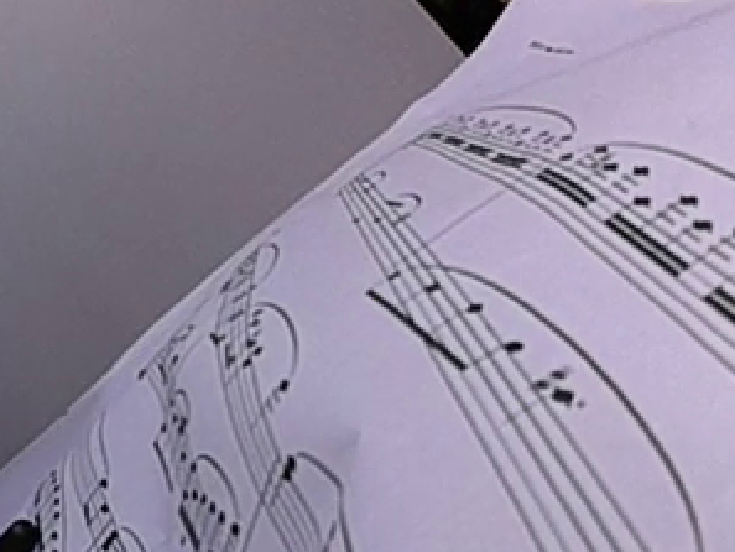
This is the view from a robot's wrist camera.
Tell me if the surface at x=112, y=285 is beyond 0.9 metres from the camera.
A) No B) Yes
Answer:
A)
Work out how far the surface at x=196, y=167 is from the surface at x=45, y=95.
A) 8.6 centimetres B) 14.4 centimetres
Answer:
B)
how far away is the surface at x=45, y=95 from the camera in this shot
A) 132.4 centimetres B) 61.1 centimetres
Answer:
B)
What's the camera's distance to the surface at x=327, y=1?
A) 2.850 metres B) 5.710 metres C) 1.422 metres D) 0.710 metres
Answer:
D)
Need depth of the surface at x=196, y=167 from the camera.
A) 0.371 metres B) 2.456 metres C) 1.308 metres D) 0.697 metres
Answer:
D)
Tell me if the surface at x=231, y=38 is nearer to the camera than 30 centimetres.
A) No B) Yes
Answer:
A)
